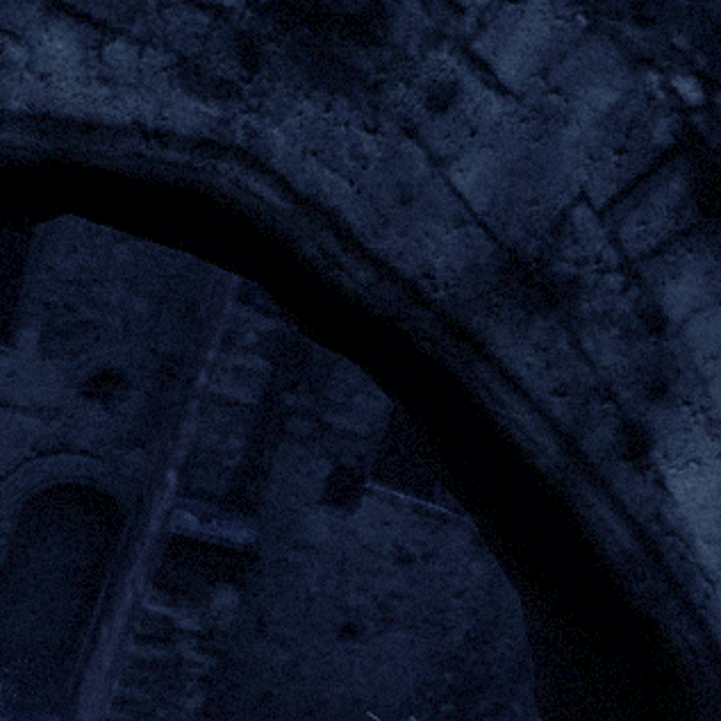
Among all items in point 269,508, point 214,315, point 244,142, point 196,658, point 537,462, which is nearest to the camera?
point 244,142

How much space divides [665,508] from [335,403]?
4514 mm

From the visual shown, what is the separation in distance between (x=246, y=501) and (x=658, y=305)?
344cm

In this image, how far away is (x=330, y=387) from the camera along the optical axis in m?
6.55

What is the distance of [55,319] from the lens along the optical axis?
5.49m

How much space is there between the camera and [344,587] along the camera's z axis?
6757 mm

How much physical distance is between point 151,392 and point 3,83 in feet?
14.8

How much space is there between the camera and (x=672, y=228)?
216 centimetres

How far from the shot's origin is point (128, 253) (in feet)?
18.7

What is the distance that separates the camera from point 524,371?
2.03m

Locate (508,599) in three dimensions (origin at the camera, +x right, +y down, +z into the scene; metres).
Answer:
(1.39, 2.39, 7.53)

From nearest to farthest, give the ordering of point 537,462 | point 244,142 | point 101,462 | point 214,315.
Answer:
point 244,142 → point 537,462 → point 214,315 → point 101,462

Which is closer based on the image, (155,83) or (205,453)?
(155,83)

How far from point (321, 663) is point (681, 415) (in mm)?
5387

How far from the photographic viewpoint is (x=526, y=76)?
6.46 ft

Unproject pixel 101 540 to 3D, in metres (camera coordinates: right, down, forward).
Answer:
(-2.19, 1.51, 5.77)

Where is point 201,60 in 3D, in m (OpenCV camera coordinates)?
(-0.39, -0.70, 1.69)

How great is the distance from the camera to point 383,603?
694 cm

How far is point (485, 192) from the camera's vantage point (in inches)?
76.7

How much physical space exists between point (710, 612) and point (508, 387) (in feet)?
3.07

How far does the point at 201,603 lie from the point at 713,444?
343 cm

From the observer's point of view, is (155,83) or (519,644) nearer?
(155,83)
